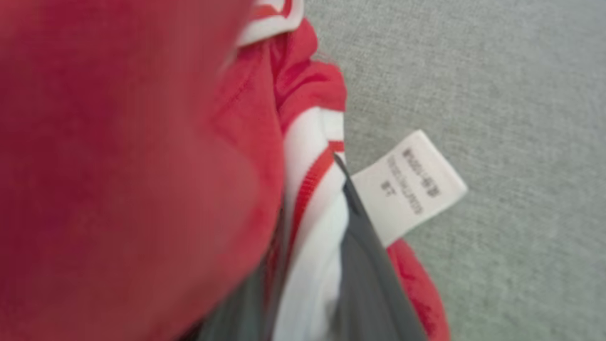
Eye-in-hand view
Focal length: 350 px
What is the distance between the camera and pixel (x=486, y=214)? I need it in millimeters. 98
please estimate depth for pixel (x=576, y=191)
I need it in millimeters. 104
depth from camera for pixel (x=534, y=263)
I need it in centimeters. 9.3
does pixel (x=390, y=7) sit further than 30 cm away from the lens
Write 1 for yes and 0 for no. 0
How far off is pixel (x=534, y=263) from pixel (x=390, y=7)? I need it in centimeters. 11.0
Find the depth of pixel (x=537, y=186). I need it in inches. 4.1
